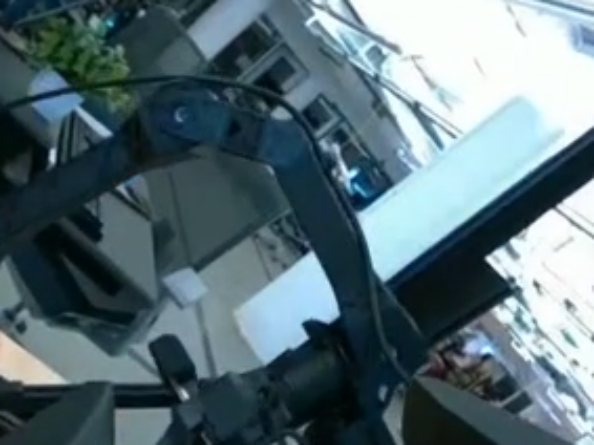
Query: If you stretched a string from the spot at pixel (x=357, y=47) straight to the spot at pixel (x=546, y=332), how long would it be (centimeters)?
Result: ~243.6 cm
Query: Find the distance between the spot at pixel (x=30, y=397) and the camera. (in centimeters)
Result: I'd estimate 66.5 cm.
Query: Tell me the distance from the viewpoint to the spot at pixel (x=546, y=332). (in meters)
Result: Depth: 4.815 m.
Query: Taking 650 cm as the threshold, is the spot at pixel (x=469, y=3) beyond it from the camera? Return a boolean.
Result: false
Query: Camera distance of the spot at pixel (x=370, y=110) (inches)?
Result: About 202.0 in.
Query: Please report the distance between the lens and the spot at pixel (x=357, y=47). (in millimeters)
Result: 5284 mm or so.
